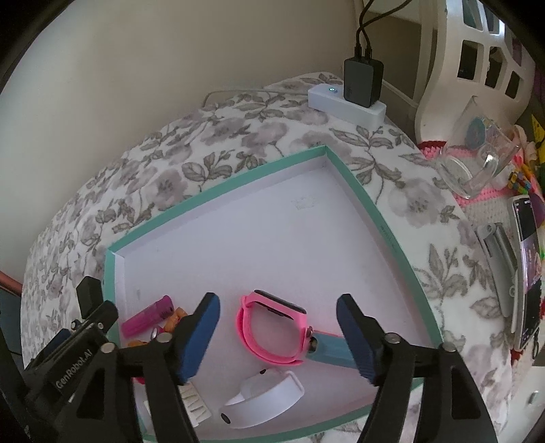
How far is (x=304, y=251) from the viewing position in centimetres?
18.7

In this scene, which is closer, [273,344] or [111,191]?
[273,344]

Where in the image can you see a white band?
[262, 399]

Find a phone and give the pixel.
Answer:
[528,266]

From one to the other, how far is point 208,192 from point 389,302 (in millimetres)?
201

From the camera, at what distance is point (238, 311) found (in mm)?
158

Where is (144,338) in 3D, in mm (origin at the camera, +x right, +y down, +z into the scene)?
(-145, 108, 179)

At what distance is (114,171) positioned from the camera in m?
0.340

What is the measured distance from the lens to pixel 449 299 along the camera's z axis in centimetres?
14.0

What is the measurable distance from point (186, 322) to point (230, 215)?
0.149 meters

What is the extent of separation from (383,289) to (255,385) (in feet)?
0.431

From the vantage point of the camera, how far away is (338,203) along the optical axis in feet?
0.658

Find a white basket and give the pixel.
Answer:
(477, 51)

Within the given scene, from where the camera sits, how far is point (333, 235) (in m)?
0.188

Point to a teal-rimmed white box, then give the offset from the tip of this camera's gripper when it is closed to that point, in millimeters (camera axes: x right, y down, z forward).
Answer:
(375, 208), offset (82, -63, 32)

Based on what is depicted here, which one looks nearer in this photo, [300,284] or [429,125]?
[300,284]

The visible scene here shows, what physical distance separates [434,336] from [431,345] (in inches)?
0.44

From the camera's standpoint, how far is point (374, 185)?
204 mm

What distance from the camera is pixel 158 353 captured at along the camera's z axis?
6.1 centimetres

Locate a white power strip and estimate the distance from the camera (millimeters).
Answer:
(344, 102), 234 millimeters

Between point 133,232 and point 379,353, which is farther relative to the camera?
point 133,232

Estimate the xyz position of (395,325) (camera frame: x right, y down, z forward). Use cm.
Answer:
(9.9, 7.1, 14.4)

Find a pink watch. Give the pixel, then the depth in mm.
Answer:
(273, 324), 165 mm
